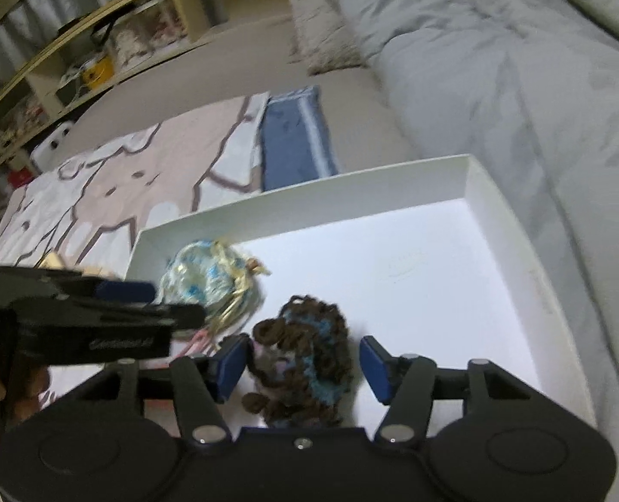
<question>Where along the depth axis is point (108, 209), counting from the camera in inches?</question>
<answer>16.0</answer>
<question>depth from camera for point (278, 176)
Report lengths in inches.</question>
<answer>13.6</answer>
<question>What's the depth of point (242, 69) in this frame in inches?</question>
<answer>25.6</answer>
